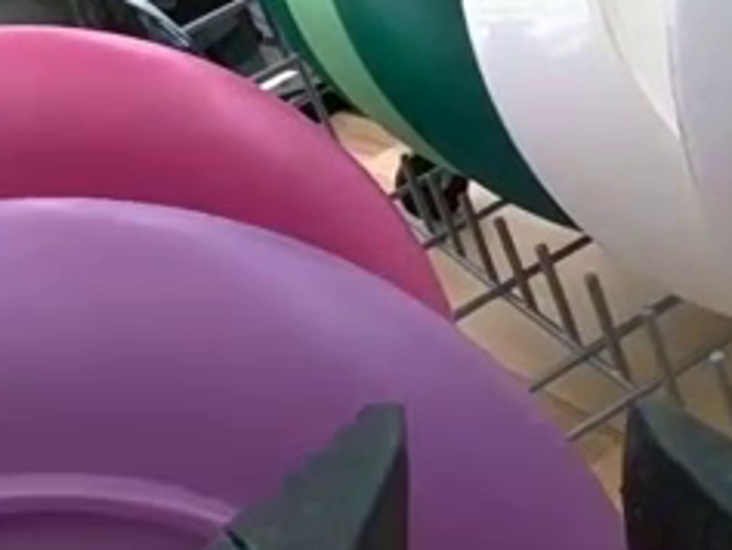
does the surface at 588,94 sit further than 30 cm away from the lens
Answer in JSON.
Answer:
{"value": false}
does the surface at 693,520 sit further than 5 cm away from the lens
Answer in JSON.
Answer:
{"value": true}
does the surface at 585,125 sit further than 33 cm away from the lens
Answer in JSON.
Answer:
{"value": false}
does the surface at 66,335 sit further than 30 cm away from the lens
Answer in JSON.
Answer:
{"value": false}
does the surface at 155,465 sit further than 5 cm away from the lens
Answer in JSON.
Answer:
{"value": true}
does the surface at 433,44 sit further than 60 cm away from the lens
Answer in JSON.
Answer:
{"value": false}
